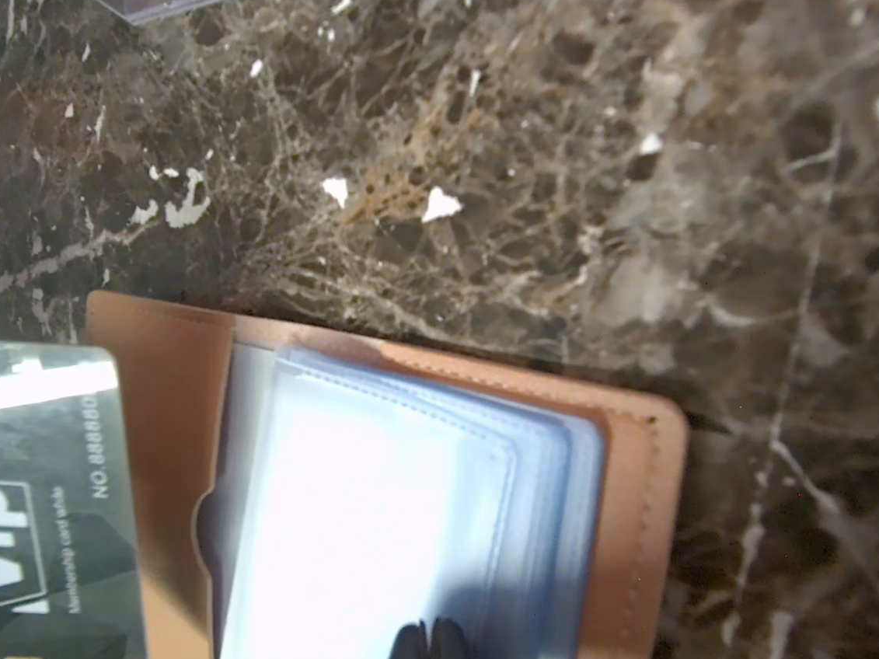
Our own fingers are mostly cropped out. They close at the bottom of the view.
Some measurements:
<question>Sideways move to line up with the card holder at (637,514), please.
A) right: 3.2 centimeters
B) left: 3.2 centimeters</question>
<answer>A</answer>
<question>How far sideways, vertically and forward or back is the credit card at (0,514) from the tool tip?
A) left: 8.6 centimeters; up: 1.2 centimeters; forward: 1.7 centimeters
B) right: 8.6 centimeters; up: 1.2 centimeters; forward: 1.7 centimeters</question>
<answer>A</answer>
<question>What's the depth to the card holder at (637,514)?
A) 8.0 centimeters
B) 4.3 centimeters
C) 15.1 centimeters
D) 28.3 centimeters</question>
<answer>A</answer>
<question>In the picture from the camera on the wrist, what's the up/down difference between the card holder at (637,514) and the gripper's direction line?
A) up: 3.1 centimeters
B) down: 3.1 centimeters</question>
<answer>A</answer>
